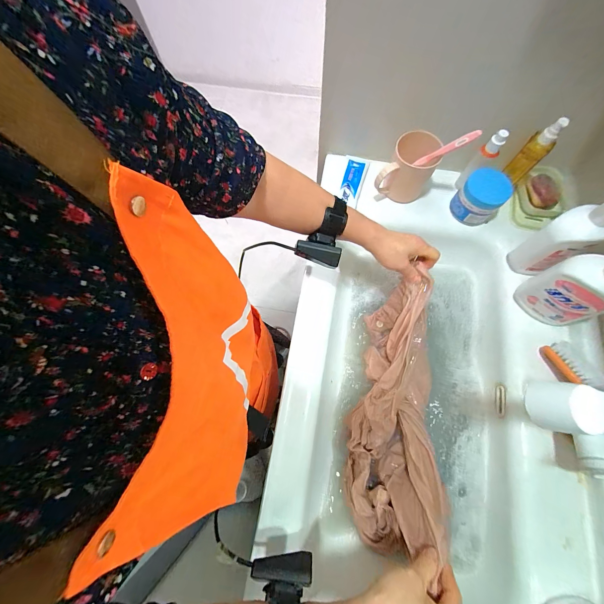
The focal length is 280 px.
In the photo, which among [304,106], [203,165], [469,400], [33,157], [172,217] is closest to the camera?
[33,157]

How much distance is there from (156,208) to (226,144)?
0.116m

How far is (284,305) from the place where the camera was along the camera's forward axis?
1366 mm

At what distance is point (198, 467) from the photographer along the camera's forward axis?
227mm

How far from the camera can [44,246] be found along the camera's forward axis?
14.8 cm

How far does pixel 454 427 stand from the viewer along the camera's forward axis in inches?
20.58

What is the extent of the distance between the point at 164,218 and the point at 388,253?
13.56 inches

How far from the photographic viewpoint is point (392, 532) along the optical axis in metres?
0.453

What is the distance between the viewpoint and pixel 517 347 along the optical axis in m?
0.518

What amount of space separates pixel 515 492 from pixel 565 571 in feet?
0.309

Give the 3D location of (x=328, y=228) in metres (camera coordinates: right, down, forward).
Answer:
(0.039, -0.109, 0.412)

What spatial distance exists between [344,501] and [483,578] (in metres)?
0.226

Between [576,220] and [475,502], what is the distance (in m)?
0.481

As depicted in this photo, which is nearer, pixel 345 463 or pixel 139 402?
pixel 139 402

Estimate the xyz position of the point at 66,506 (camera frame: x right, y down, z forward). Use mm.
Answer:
(-122, 106, 144)

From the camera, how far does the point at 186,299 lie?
0.704 feet

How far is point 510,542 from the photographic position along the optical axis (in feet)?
1.432

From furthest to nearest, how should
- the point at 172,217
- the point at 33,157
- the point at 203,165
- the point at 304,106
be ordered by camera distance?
the point at 304,106 → the point at 203,165 → the point at 172,217 → the point at 33,157

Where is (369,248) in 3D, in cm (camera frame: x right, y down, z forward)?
(10.9, -8.6, 44.8)

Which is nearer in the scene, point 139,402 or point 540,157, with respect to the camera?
point 139,402

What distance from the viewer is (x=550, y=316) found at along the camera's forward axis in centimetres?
47.8

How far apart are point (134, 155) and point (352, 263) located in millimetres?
506

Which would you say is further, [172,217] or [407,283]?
[407,283]
